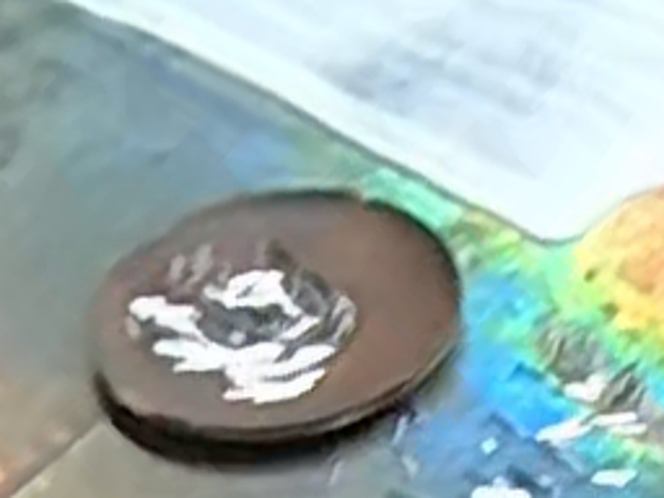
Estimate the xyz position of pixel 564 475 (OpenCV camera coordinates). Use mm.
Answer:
(67, 66, 484)

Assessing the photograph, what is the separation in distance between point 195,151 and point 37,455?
0.176 meters

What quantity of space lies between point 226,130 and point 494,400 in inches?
7.44

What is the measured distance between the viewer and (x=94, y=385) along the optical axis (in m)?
0.525

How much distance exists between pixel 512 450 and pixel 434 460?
23mm

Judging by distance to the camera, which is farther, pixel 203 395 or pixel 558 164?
pixel 558 164

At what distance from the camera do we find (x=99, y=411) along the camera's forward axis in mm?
515

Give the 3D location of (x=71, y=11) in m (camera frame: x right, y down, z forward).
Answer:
(-0.108, -0.099, 0.728)

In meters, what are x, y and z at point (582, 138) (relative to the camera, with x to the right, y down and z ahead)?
(0.091, -0.040, 0.614)

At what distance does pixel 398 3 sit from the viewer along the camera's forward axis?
710 millimetres

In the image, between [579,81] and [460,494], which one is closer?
[460,494]

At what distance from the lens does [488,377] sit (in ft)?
1.706

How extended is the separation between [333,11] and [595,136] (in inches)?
5.69

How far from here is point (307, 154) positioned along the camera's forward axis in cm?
63.0

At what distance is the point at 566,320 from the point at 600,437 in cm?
5.1

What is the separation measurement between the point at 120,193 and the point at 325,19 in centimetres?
12.6

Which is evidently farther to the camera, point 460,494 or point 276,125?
point 276,125

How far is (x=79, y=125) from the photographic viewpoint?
67.1 cm

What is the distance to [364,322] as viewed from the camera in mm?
540

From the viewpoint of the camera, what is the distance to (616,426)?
0.499 meters

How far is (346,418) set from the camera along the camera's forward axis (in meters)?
0.512
